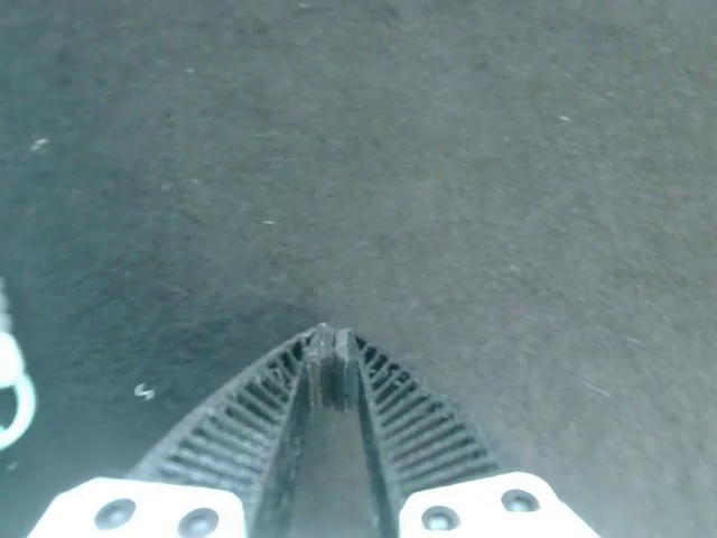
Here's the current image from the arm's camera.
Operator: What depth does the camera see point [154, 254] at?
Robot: approx. 15.6 centimeters
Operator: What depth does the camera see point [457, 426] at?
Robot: approx. 9.4 centimeters
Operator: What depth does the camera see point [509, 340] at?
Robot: approx. 15.4 centimeters
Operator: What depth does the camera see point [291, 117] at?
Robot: approx. 16.3 centimeters
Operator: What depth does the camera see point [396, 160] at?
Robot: approx. 16.1 centimeters
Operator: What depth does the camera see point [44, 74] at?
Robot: approx. 16.3 centimeters
